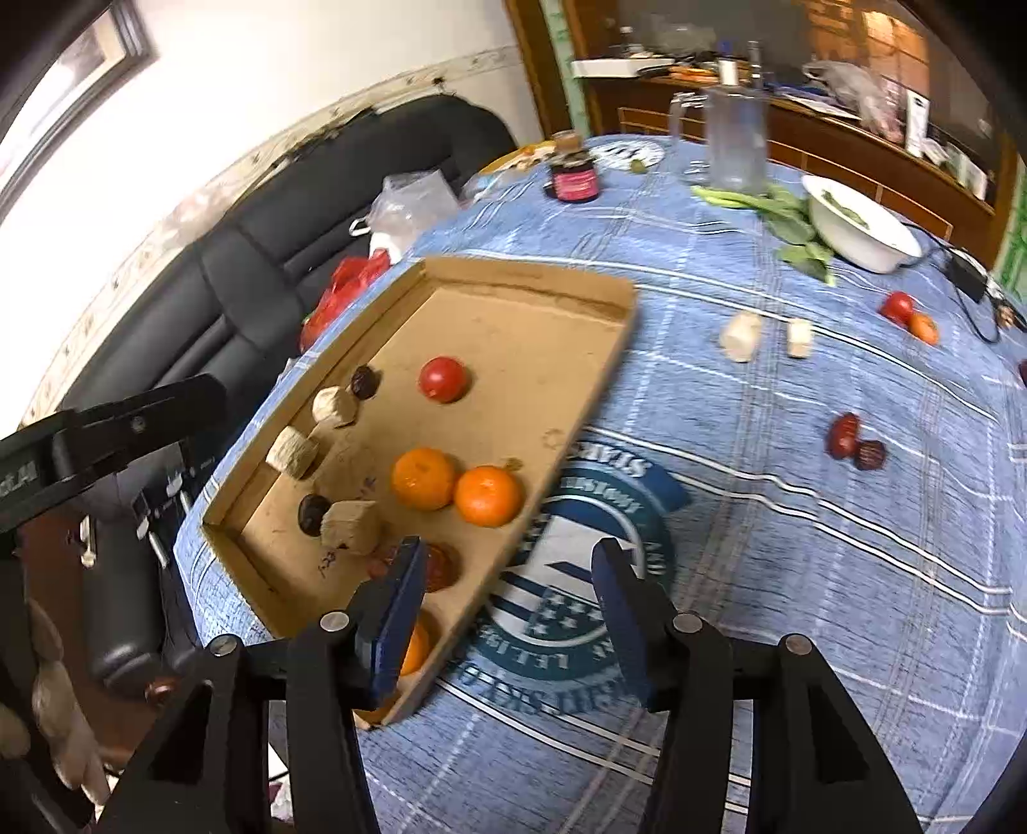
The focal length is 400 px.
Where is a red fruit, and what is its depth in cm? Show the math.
Position in the image: (443, 380)
Opposite edges: (421, 371), (467, 387)
Size in the image = √((467 − 421)² + (387 − 371)²) = 49 px
Physical size ≈ 3.3 cm
Depth = focal length × physical size ÷ size in the image = 400 × 3.3 ÷ 49 = 26.9 cm
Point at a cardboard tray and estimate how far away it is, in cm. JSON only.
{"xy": [540, 334], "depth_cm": 28.6}
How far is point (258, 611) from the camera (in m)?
0.17
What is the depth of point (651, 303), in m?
0.28
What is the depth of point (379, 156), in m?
0.87
